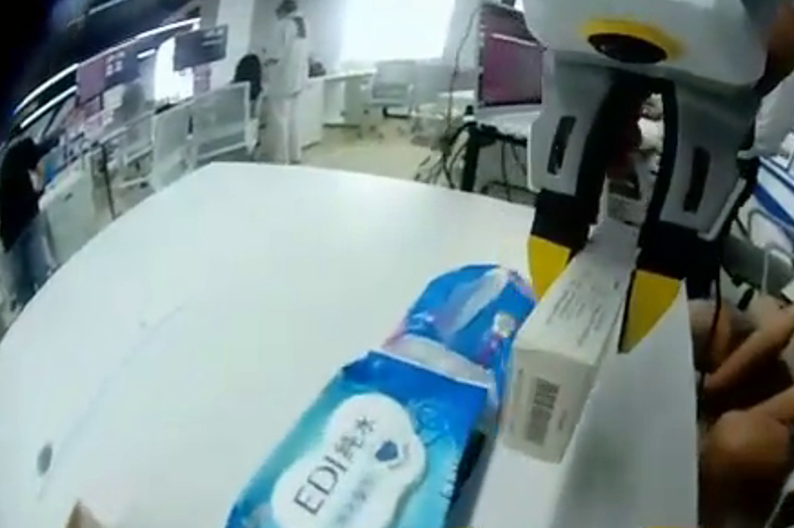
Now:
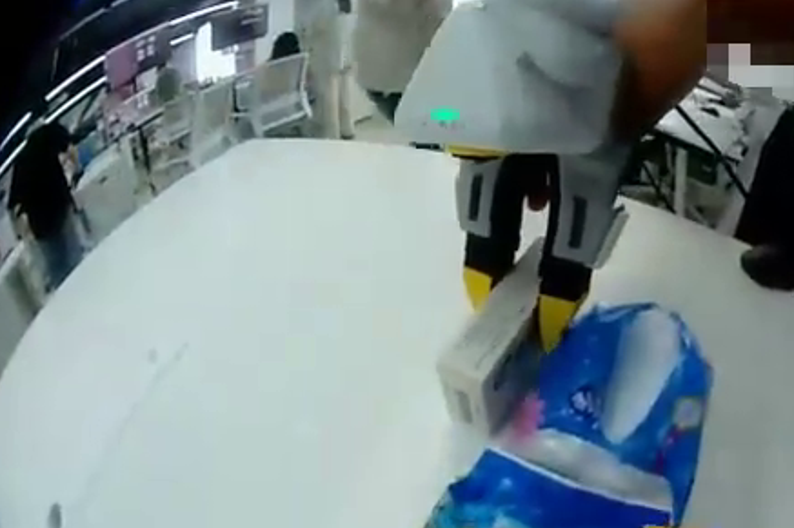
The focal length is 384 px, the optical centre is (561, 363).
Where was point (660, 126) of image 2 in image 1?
hidden
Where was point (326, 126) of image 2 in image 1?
[275, 151]
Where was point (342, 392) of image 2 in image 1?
[287, 336]
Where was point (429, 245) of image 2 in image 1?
[354, 244]
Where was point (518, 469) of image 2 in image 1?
[388, 358]
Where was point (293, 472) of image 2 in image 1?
[249, 385]
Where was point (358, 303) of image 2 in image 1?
[301, 283]
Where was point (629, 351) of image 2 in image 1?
[469, 290]
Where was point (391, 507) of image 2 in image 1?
[312, 400]
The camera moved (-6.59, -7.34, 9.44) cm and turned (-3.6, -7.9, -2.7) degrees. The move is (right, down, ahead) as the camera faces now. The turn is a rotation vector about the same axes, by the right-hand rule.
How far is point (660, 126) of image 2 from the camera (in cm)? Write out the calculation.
Match in image 1: hidden, so can't triangulate
Depth by eye ≈ 44.2 cm
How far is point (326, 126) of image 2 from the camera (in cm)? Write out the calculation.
Match in image 1: (275, 151)
Lens distortion: too large to triangulate
Depth by eye ≈ 226.8 cm
